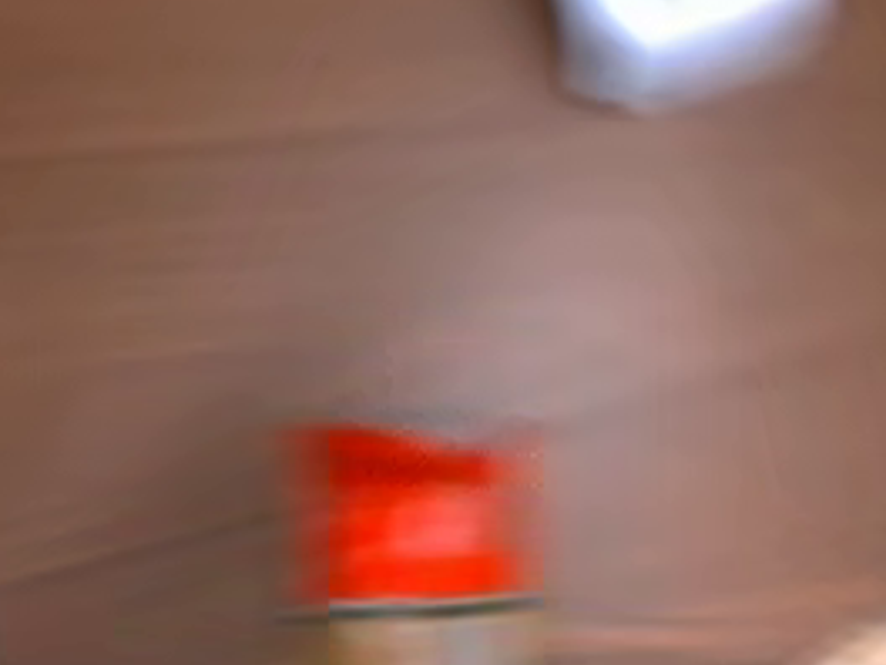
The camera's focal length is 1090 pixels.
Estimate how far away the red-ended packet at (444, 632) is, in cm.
40.9
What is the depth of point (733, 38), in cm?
43.7
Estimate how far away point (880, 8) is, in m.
0.52
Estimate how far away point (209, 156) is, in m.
0.46
